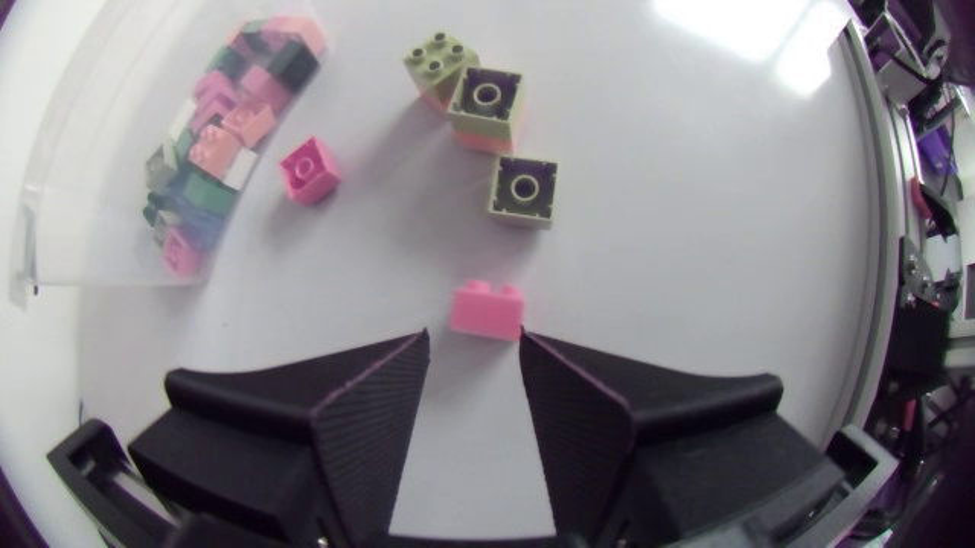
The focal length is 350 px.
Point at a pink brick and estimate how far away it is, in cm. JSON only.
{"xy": [485, 314], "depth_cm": 14.8}
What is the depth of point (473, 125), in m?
0.163
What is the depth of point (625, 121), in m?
0.185
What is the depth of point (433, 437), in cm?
17.1
